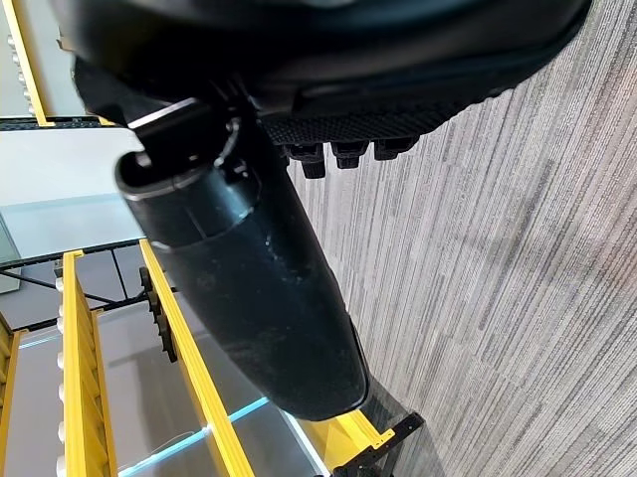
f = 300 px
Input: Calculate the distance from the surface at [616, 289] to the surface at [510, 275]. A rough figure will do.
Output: 18 cm.
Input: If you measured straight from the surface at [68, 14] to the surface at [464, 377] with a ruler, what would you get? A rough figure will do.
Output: 100 cm.
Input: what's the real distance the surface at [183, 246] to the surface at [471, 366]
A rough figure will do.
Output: 93 cm.
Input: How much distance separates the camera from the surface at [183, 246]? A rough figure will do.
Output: 6 cm.
